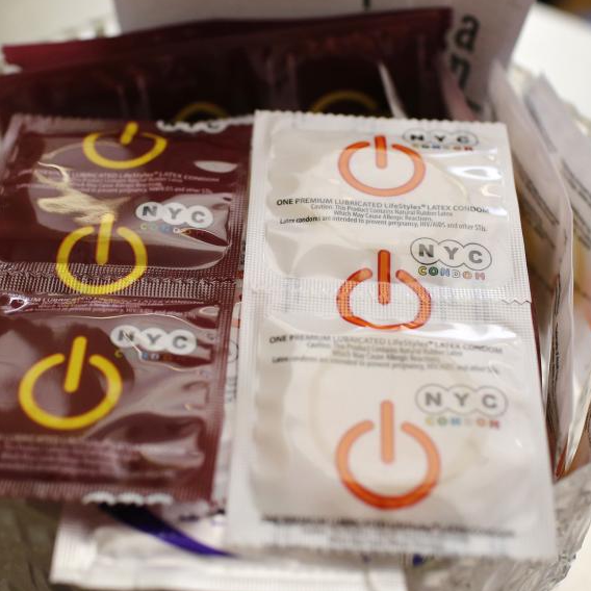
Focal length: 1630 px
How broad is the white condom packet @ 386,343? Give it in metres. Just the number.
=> 0.059
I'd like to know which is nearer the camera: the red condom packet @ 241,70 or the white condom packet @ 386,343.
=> white condom packet
